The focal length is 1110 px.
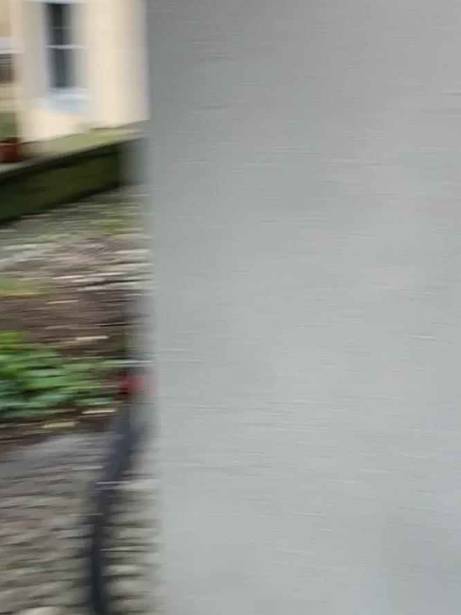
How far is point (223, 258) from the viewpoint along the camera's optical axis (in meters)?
1.72

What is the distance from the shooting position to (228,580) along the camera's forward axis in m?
1.90

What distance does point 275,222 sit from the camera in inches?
65.2

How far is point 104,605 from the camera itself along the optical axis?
207cm

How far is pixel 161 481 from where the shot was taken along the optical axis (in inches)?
74.9

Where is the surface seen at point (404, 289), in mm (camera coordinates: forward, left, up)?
(1598, -247, 26)

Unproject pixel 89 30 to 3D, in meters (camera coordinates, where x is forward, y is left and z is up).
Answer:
(1.68, 0.22, 0.43)

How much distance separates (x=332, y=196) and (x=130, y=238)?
36 centimetres

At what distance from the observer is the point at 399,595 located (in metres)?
1.76

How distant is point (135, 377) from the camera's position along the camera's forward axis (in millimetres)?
1858

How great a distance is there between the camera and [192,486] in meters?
1.88

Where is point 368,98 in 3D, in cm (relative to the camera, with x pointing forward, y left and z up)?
(152, -19, 29)

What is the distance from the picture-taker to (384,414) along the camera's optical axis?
1679 mm
